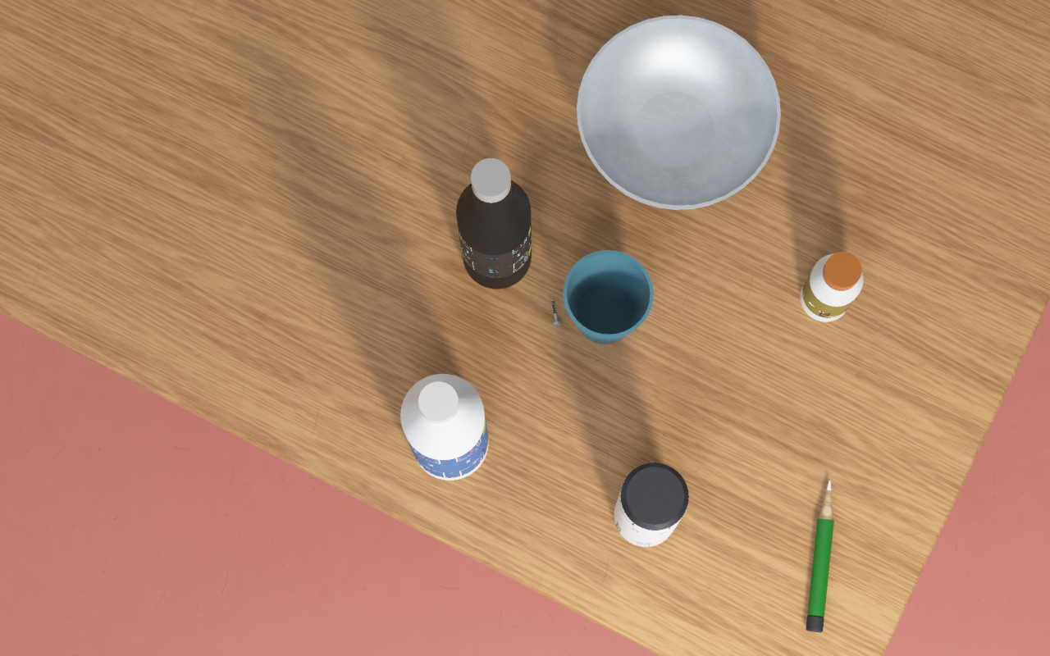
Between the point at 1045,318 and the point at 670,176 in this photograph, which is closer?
the point at 670,176

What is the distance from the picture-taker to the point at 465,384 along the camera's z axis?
4.727ft

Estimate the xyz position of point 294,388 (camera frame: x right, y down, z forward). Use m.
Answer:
(-0.198, 0.052, 1.588)

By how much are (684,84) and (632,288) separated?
0.659ft

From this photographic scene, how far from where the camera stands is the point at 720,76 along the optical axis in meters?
1.63

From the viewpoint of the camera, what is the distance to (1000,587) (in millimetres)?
2192

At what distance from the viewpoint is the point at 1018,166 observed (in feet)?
5.34

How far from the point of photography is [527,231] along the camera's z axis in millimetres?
1490

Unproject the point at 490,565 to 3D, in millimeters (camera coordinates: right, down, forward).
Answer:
(-29, 200, 1555)

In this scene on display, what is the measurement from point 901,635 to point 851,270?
80.9 cm

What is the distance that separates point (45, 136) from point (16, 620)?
777mm

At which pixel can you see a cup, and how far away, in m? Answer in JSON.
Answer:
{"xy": [608, 295], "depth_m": 1.600}

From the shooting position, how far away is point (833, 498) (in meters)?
1.56

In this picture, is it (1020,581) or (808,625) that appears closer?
(808,625)

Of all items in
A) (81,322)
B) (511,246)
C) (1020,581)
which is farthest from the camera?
(1020,581)

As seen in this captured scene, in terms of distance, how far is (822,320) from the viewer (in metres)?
1.59

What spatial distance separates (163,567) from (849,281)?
103.7 centimetres

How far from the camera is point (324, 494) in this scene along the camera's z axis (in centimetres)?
222.1
